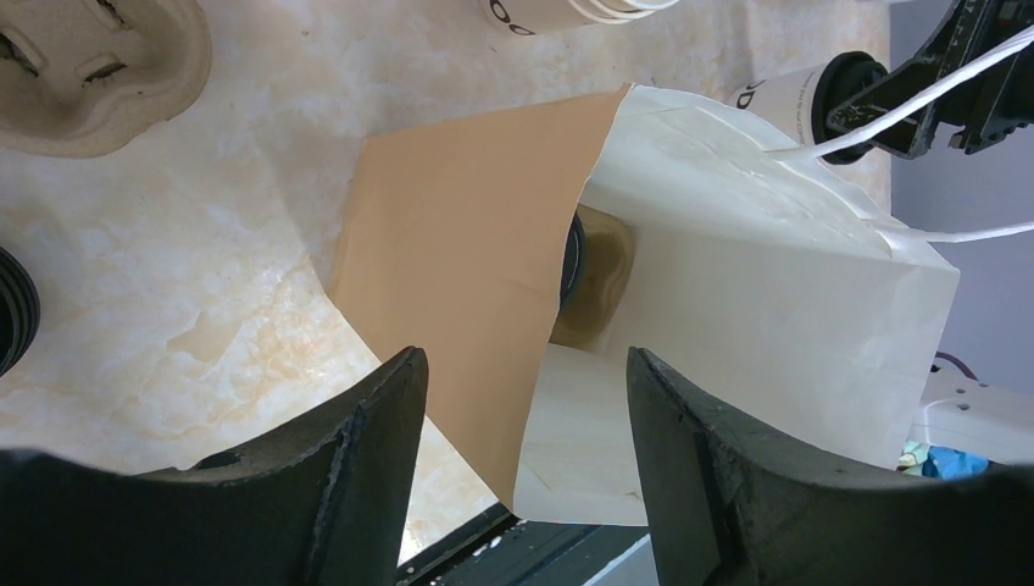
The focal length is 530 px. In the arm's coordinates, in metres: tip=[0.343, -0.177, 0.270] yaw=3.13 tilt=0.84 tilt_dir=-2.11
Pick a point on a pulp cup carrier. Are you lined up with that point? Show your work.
Pulp cup carrier: pixel (85, 61)
Going straight down, the gripper lands at: (525, 361)
Offset right in the image: about -0.126 m
Offset up in the image: about 0.113 m
Image right, in the arm's axes = (cos(yaw), sin(yaw)) = (cos(3.13), sin(3.13)) = (-1.000, 0.012)
Image up, in the arm's axes = (-sin(yaw), cos(yaw)) = (-0.012, -1.000)
Move = offset right * image right + offset up * image up = -0.126 * (-1.000, 0.012) + 0.113 * (-0.012, -1.000) = (0.125, -0.115) m
New position = tip + move = (0.343, -0.177) + (0.125, -0.115) = (0.468, -0.292) m
Length of the move = sqrt(0.125^2 + (-0.115)^2) = 0.170 m
Lined up (within 0.02 m)? 0.170 >= 0.02, so no
